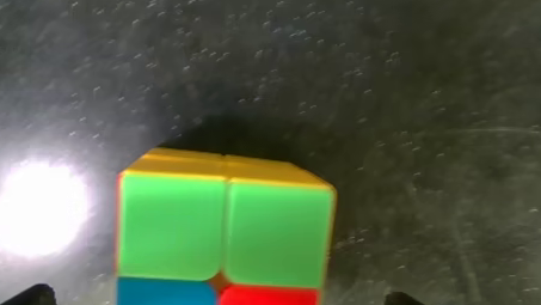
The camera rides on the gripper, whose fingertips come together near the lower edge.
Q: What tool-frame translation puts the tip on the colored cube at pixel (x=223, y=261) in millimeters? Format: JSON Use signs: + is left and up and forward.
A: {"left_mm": -1, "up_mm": 14, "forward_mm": -3}
